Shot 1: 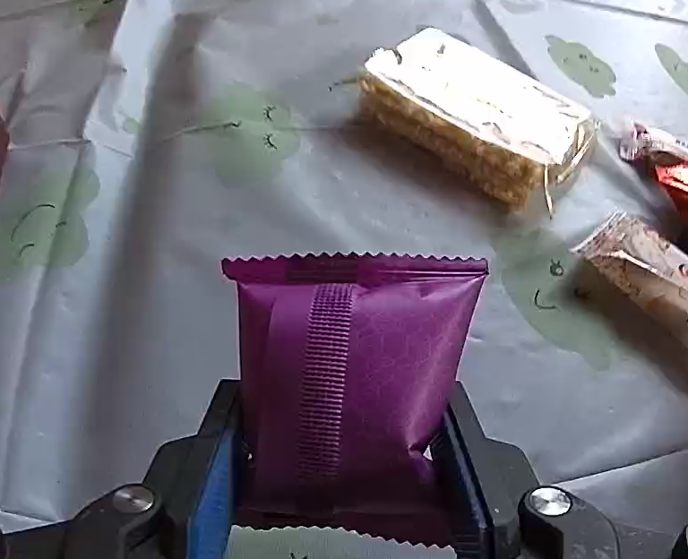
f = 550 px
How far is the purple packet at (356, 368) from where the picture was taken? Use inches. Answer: roughly 4.0 inches
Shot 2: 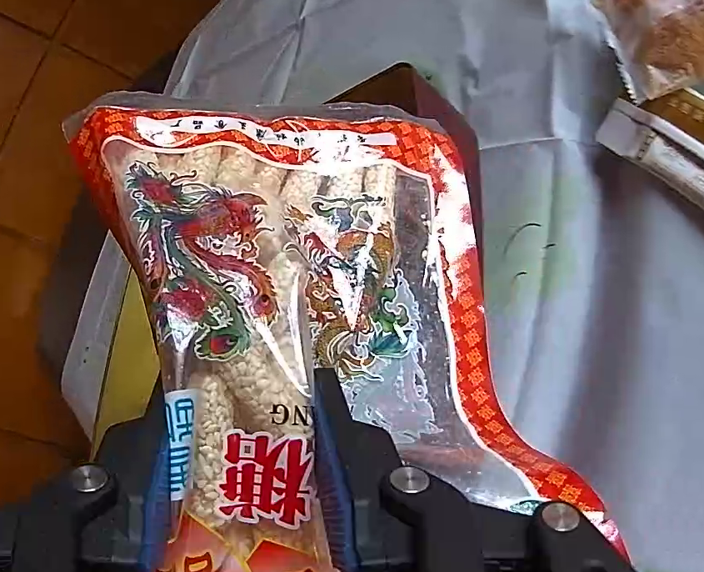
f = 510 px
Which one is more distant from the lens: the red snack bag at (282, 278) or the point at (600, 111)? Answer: the point at (600, 111)
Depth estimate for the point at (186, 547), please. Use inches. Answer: roughly 3.7 inches
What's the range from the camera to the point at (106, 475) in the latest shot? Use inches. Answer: roughly 2.9 inches
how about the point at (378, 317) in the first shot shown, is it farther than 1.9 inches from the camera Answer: yes
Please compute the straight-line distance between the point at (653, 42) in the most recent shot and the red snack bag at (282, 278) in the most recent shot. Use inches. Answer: roughly 7.1 inches
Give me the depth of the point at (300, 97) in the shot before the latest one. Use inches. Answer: roughly 10.2 inches
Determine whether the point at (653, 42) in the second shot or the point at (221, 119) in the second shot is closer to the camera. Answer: the point at (221, 119) in the second shot
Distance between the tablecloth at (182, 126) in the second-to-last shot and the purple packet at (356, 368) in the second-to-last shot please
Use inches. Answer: roughly 7.2 inches
